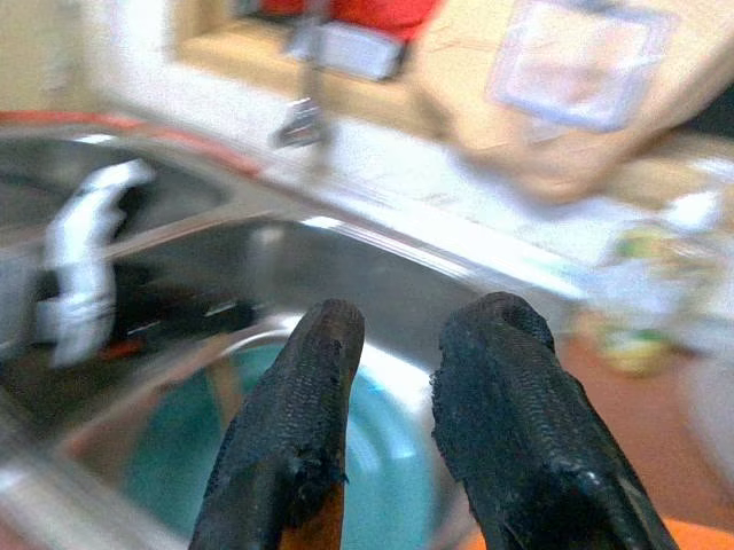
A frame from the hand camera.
Q1. Camera distance of the spot at (701, 159)? I need it in cm.
A1. 46.3 cm

Q2. Find the depth of the spot at (329, 59). I need it in cm.
A2. 62.7 cm

Q3. Estimate how far from the lens the spot at (649, 207) is. I need it in cm.
A3. 47.7 cm

Q4. How far back from the lens is the spot at (170, 470)? I need it in cm.
A4. 36.7 cm

Q5. the camera and the spot at (293, 197) more than 40 cm apart? (Y/N)
A5. Y

Q6. Please identify which of the spot at (275, 402) and the spot at (415, 274) is nearest the camera.
A6. the spot at (275, 402)

